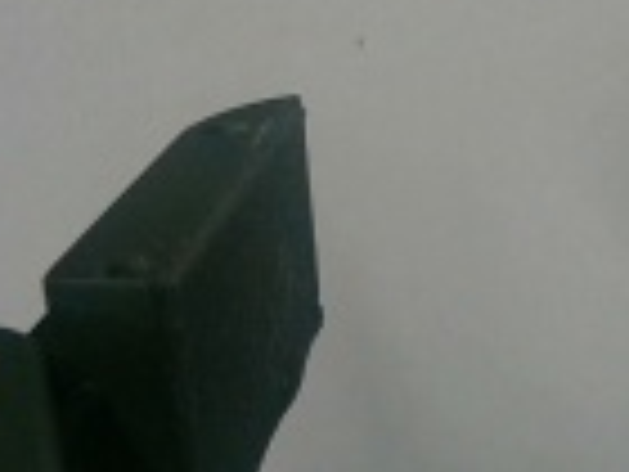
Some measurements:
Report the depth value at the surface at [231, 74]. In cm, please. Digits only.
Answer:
19.8
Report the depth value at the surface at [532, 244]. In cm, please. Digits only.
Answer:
15.4
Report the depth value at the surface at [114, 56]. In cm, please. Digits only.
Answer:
21.5
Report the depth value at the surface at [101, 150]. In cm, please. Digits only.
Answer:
20.7
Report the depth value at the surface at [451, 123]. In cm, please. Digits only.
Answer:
16.9
